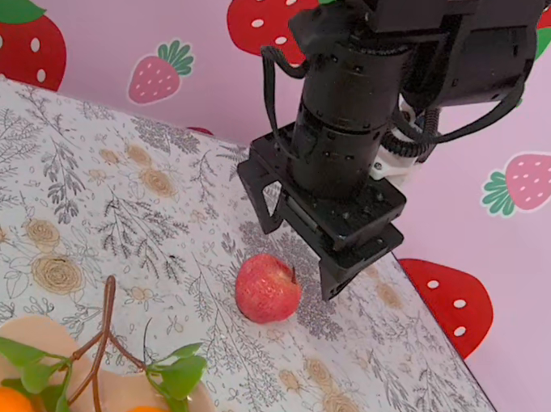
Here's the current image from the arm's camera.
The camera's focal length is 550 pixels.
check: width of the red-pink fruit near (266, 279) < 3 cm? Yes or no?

no

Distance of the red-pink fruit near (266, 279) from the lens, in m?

0.466 m.

